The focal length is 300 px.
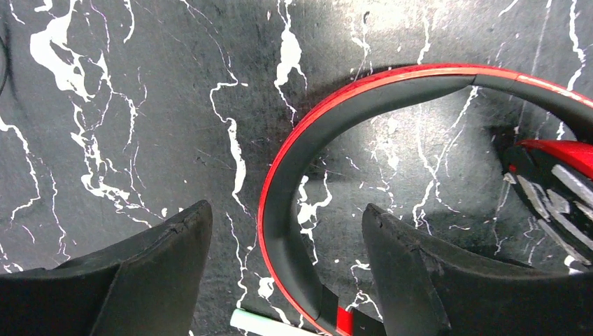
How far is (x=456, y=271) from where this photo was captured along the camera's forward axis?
0.07 m

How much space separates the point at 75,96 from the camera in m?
0.17

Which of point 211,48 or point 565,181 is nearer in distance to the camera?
point 565,181

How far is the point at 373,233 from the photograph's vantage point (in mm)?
127

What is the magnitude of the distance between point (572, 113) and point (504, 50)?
0.05m

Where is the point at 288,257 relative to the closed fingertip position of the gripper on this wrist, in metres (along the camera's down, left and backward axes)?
(0.029, -0.001, -0.016)

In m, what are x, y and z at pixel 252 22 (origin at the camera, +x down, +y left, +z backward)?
(-0.075, 0.020, -0.152)

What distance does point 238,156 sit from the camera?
7.19 inches

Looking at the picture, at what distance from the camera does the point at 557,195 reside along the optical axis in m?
0.14

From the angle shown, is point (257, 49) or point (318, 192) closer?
point (257, 49)

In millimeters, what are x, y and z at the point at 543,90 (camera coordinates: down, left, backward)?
(-31, -96, -114)

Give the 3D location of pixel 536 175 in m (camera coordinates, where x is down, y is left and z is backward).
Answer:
(0.002, -0.119, -0.145)

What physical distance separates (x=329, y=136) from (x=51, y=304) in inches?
4.29

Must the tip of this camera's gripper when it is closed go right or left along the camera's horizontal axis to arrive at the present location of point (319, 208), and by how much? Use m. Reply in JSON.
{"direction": "right", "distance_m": 0.021}

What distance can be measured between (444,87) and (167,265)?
0.401ft

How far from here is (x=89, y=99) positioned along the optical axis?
0.17 metres

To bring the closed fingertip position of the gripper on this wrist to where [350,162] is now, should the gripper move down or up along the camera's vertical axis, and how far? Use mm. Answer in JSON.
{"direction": "up", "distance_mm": 23}

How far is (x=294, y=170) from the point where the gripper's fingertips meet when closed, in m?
0.02

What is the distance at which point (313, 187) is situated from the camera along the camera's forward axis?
0.620ft

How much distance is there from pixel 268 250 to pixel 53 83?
0.504ft

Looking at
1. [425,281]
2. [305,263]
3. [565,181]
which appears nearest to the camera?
[425,281]

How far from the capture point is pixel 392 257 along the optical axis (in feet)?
0.34

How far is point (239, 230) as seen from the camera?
20.6 centimetres

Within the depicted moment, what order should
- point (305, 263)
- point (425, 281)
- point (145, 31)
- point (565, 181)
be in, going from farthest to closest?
1. point (305, 263)
2. point (145, 31)
3. point (565, 181)
4. point (425, 281)

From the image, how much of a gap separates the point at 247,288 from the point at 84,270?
179 mm

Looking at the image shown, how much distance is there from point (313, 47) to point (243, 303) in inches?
7.49
